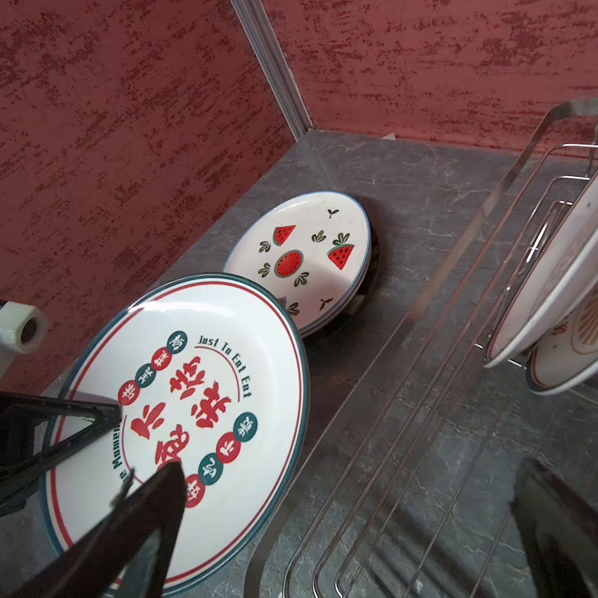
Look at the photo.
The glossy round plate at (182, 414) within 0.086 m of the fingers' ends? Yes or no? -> no
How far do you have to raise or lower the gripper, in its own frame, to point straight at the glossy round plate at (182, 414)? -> 0.104 m down
